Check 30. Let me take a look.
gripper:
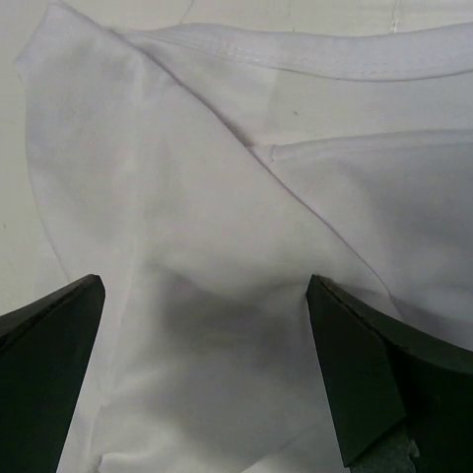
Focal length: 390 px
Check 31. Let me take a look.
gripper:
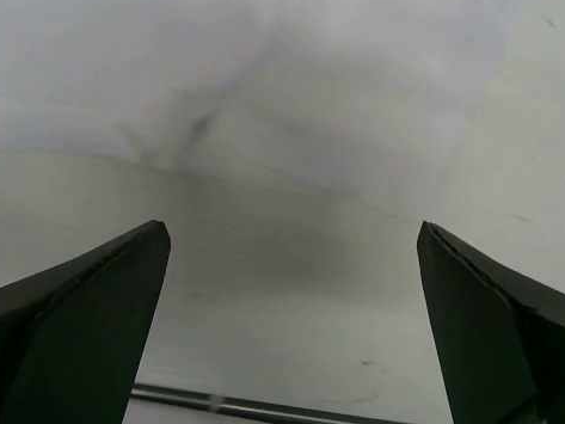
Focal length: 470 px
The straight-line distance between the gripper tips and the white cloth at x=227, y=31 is 9.3 centimetres.
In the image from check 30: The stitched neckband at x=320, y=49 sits 9.9 centimetres from the gripper's fingertips.
